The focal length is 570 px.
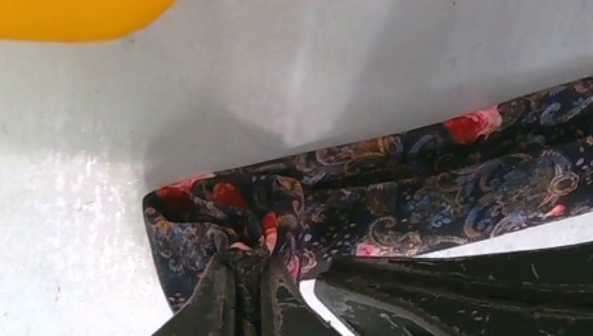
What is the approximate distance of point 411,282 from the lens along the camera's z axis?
0.144 meters

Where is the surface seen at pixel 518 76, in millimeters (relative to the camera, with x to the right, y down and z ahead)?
(66, -27, 175)

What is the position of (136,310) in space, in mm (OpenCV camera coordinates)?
(-53, 47, 183)

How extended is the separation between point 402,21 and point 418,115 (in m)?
0.030

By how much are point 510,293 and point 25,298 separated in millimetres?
140

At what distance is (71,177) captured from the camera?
6.12 inches

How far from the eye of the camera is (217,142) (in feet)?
0.529

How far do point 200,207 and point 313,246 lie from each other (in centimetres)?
3.8

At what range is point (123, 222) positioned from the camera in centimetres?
16.6

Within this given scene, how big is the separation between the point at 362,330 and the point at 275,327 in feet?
0.205

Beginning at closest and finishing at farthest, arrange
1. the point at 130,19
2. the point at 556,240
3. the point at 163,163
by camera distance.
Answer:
1. the point at 130,19
2. the point at 163,163
3. the point at 556,240

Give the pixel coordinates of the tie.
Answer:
(515, 152)

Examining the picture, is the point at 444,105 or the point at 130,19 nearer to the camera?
the point at 130,19

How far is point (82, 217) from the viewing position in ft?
0.531

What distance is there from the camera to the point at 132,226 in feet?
0.551

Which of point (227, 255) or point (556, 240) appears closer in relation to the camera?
point (227, 255)

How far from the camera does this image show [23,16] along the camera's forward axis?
76 mm

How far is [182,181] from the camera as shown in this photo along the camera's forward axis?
164mm
